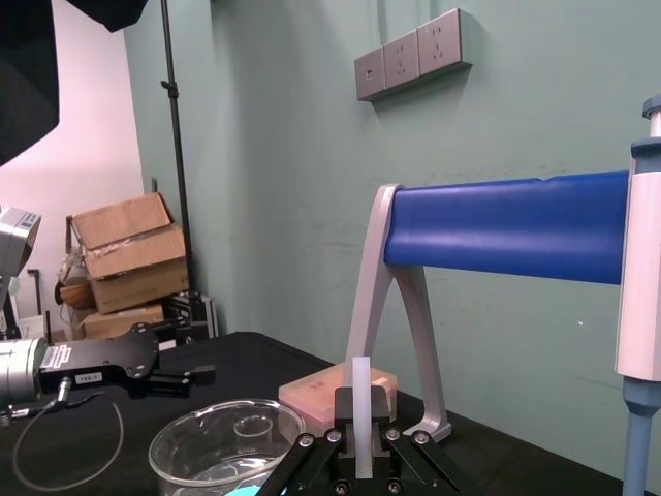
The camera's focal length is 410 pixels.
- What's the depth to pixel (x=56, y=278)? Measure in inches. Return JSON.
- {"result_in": 90.3}
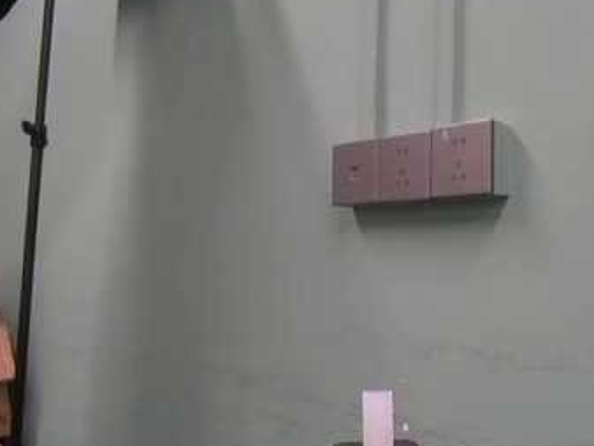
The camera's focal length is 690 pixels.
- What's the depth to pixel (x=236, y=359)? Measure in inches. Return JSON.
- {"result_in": 46.5}
